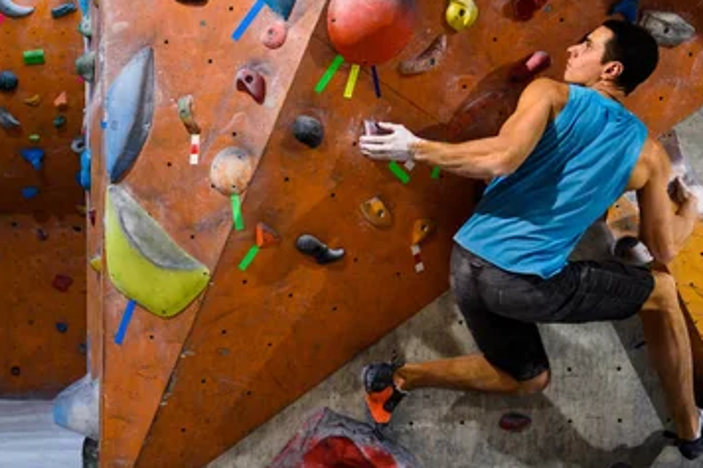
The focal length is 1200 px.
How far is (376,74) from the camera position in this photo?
2.91 metres

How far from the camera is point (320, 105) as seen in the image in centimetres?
290

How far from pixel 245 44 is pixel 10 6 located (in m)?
3.05

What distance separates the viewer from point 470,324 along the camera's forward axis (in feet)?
9.81

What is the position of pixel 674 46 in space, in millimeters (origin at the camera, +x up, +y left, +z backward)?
(482, -828, -3091)

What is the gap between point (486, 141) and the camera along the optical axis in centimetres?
282

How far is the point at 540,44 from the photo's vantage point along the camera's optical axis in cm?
299

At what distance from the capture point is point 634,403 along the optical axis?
3.19 metres

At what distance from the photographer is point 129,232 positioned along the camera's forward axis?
2976mm

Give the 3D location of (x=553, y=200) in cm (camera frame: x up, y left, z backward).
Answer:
(8, -49, -290)

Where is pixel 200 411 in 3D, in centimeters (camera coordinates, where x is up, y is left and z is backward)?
(-44, 38, -299)

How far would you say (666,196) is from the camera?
3.07 m

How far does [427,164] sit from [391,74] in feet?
0.80

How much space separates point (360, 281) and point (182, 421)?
1.85 feet

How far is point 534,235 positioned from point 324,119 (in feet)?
1.89

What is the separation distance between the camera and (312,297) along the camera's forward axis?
301 cm

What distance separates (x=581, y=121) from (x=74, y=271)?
162 inches

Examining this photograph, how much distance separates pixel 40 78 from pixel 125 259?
9.88 ft
